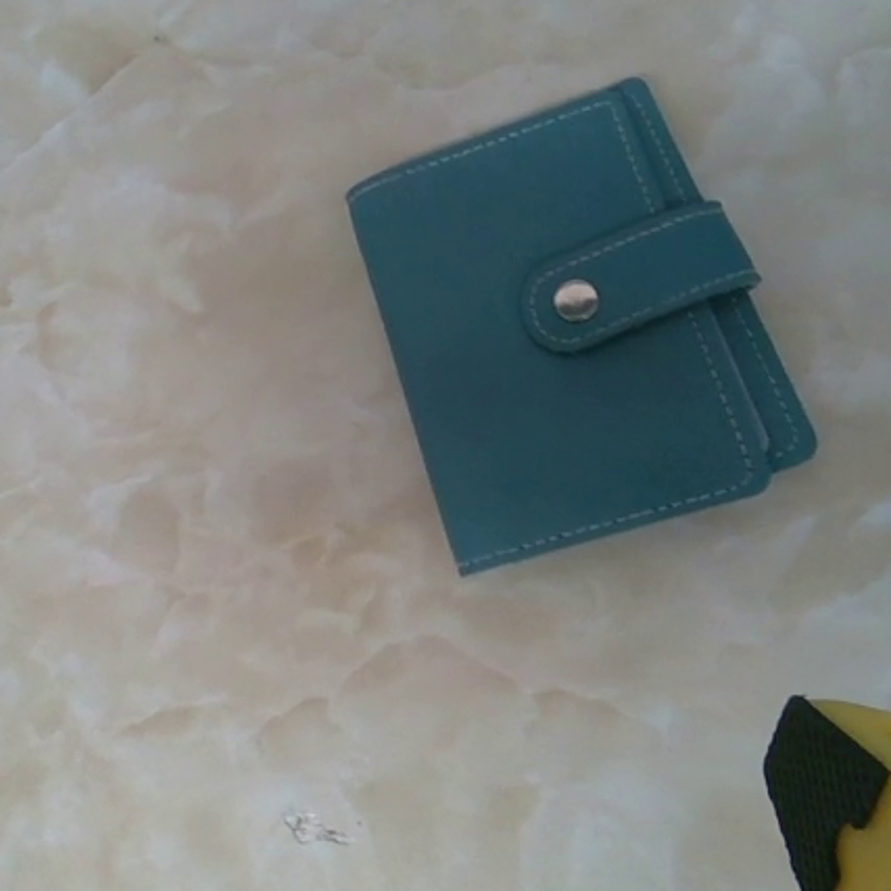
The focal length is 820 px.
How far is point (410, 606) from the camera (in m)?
0.202
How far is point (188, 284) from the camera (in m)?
0.241
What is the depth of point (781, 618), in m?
0.176
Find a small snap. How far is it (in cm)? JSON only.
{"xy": [572, 299], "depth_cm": 18.7}
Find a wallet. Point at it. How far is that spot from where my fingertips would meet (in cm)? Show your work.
Where the fingertips would meet: at (373, 742), depth ≈ 9.3 cm
Wallet: at (597, 382), depth ≈ 18.5 cm
Ahead = object depth - fingertip depth = 18.5 - 9.3 = 9.2 cm
Right of the fingertips ≈ 5.1 cm
Down from the fingertips ≈ -4.7 cm
Straight-line distance = √(ahead² + right² + down²) = √(9.2² + 5.1² + (-4.7)²) = 11.5 cm
